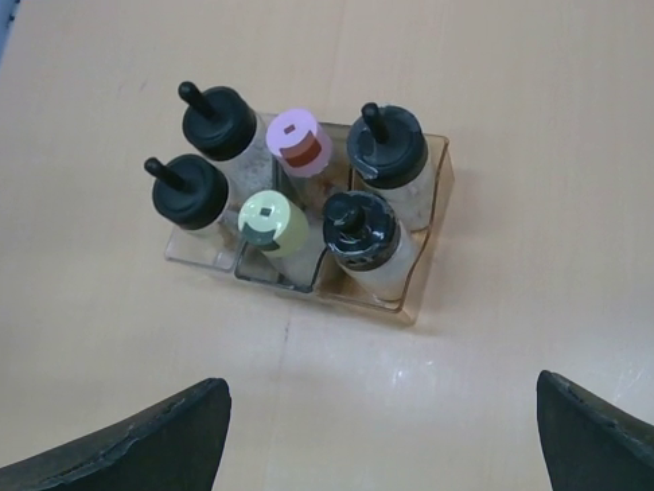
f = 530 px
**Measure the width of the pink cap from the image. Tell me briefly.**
It's about 4.4 centimeters across.

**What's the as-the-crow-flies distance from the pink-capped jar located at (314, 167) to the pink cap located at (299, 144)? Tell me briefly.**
My estimate is 2.3 centimeters.

